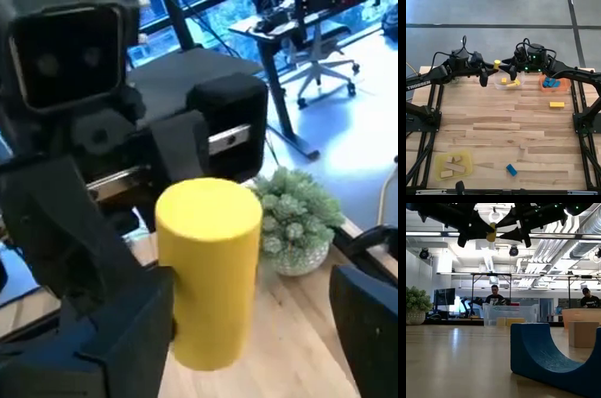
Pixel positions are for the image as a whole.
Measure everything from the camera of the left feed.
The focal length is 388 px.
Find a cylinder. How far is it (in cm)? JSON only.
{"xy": [208, 274], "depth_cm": 10.8}
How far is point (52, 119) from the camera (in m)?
0.18
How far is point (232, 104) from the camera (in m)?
0.22
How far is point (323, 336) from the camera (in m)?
0.46
